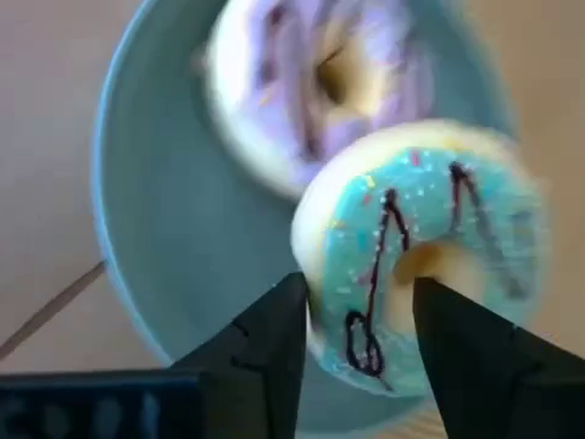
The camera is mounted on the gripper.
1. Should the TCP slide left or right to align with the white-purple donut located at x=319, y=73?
left
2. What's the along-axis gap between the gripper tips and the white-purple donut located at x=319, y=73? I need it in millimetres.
43
